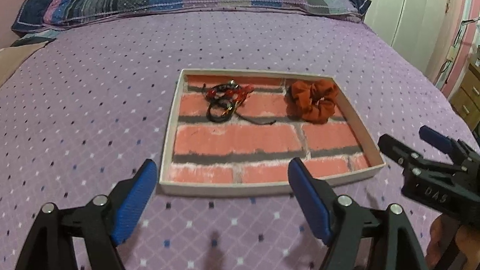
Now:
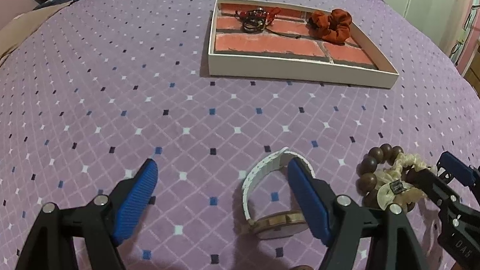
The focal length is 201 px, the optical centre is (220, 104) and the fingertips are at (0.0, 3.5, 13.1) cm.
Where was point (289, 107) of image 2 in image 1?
[248, 235]
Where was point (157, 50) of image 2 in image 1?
[115, 148]
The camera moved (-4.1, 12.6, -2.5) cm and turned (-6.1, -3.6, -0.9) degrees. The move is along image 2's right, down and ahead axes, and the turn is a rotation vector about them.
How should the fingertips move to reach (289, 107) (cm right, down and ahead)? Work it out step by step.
Same point in image 1: (248, 235)
Lens distortion: too large to triangulate
Depth by eye ~ 23.1 cm
Right of the camera ~ 8.2 cm
Down from the camera ~ 0.3 cm
From the fingertips = (right, down, depth) - fingertips = (8.2, 0.3, 23.1) - (0.0, 3.5, 13.1) = (8.2, -3.2, 10.0) cm
Is that point where the fingertips would close? no
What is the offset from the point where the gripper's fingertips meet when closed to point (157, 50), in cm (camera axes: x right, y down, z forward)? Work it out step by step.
Same point in image 1: (115, 148)
Lens distortion: too large to triangulate
Depth by eye ~ 31.7 cm
Right of the camera ~ -10.7 cm
Down from the camera ~ -9.0 cm
From the fingertips = (right, down, depth) - fingertips = (-10.7, -9.0, 31.7) - (0.0, 3.5, 13.1) = (-10.7, -12.5, 18.6) cm
Is that point where the fingertips would close? no
